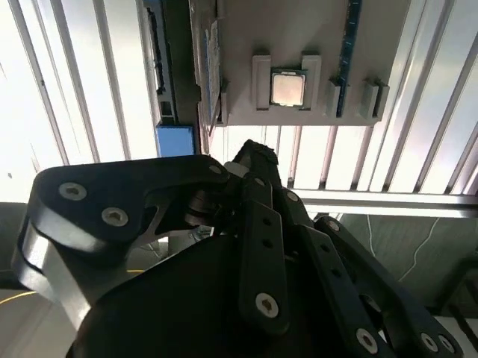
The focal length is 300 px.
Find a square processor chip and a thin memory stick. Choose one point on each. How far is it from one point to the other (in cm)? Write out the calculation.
Square processor chip: at (287, 88), depth ≈ 29.1 cm
Thin memory stick: at (346, 52), depth ≈ 26.7 cm
Offset in the image plane ≈ 5.6 cm
Depth offset = 29.1 - 26.7 = 2.4 cm
Distance = √(offset in the image plane² + depth offset²) = √(5.6² + 2.4²) = 6.1 cm
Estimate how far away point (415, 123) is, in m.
0.324
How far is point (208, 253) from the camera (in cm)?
8.0
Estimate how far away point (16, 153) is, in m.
0.362
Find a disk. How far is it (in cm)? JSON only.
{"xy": [176, 89], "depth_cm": 15.7}
